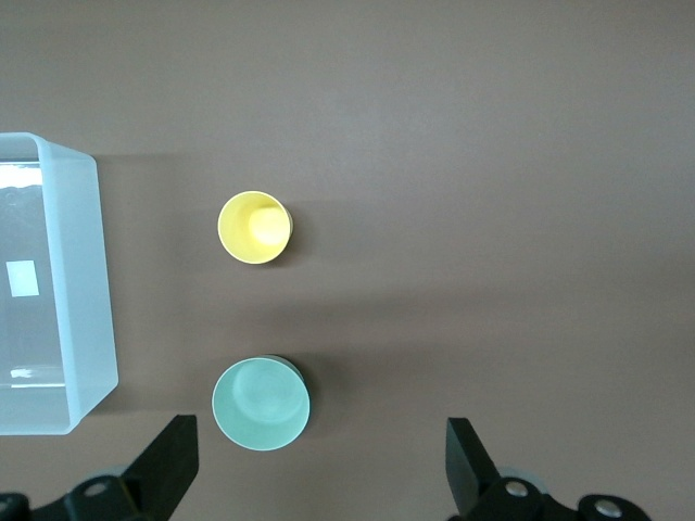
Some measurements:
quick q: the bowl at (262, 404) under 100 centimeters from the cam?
yes

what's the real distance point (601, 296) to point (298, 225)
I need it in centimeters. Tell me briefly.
That's roughly 38.4 centimeters.

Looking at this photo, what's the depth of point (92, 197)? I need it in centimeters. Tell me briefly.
49.8 centimeters.

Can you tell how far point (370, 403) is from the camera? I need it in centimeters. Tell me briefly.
Around 54.5 centimeters.

